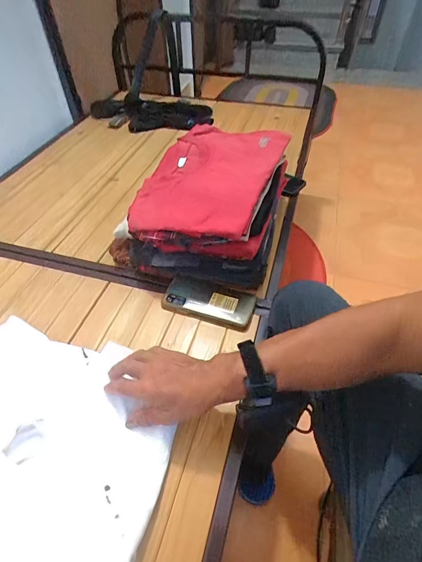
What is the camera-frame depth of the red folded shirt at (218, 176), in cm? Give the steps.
Edge pixels: (129, 232), (289, 136)
Actual span across the view ≈ 36.4 cm
Apparent span = √((289 − 129)² + (232 − 136)²) = 187 px
Focal length ≈ 330 px
Depth = focal length × actual span ÷ apparent span = 330 × 36.4 ÷ 187 = 64.2 cm
